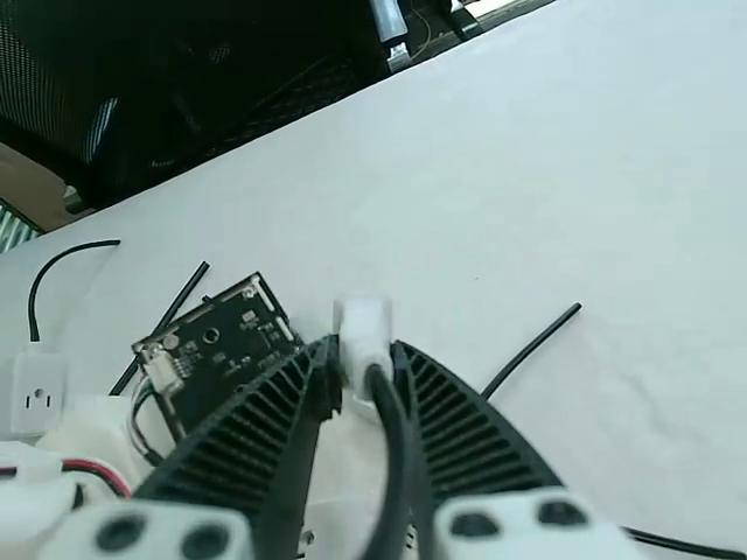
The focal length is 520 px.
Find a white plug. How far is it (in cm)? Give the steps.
Position in the image: (32, 378)
Endpoints: (33, 342), (33, 435)
Size in pixels = 435 - 342 = 93 px
Actual size ≈ 5.6 cm
Distance from the camera = focal length × actual size / size in pixels = 520 × 5.6 / 93 = 31.3 cm
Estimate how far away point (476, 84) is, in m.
0.38
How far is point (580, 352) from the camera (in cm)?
24.3
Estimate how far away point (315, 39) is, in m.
0.60
